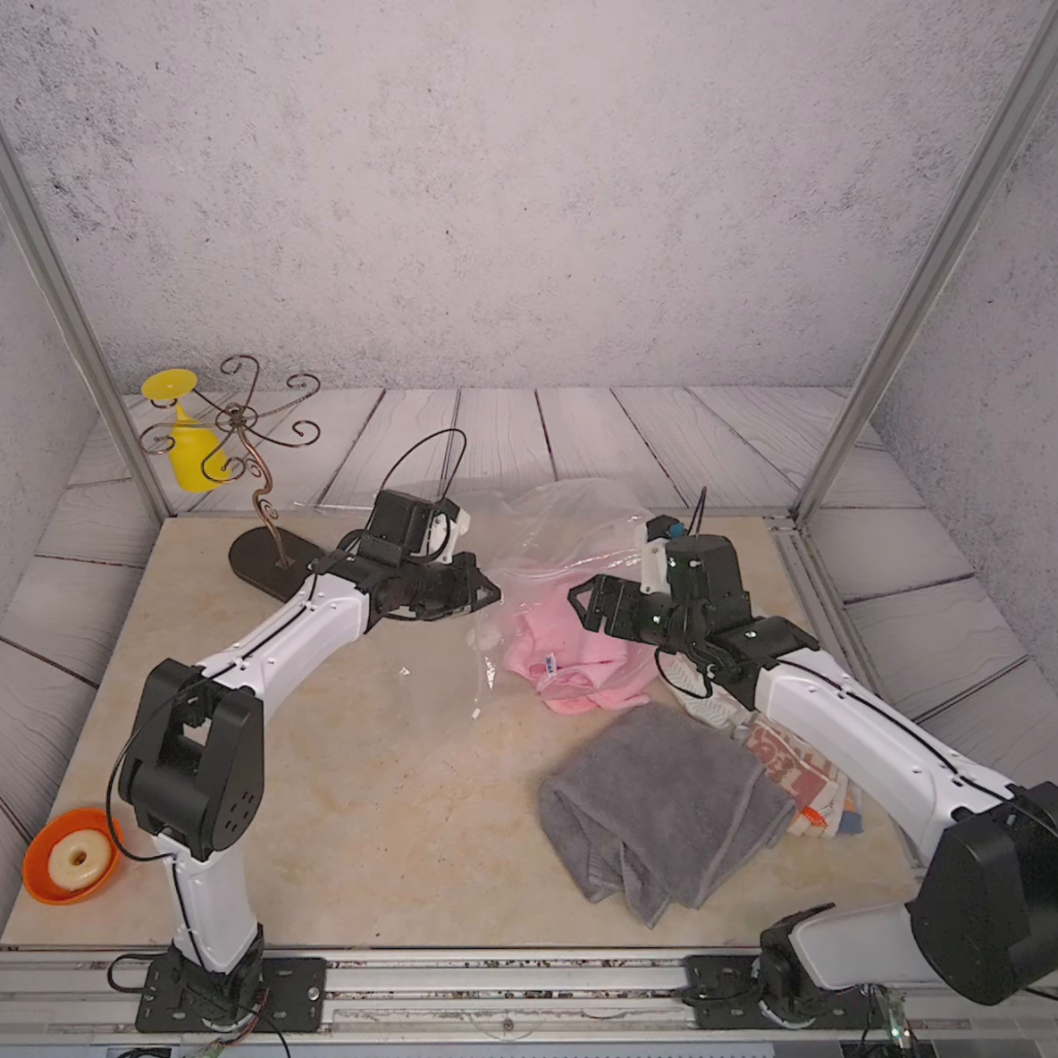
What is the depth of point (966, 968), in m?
0.44
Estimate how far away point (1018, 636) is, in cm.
80.8
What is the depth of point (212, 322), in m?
0.99
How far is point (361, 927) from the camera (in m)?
0.80
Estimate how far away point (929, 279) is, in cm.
91.3
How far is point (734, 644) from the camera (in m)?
0.60
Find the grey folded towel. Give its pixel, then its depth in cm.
(657, 812), 83.4 cm
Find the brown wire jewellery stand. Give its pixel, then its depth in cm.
(239, 417), 92.0 cm
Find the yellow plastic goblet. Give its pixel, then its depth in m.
(196, 450), 0.981 m
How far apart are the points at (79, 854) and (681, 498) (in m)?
1.09
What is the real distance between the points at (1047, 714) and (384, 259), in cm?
98.3
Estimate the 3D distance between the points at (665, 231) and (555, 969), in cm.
93.0
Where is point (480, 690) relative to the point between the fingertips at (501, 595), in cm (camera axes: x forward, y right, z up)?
-4.9, -3.0, -11.4
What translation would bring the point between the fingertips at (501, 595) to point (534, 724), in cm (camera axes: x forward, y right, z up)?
8.8, 5.4, -18.8
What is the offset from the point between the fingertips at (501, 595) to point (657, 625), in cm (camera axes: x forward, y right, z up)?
-15.8, 15.3, -2.5
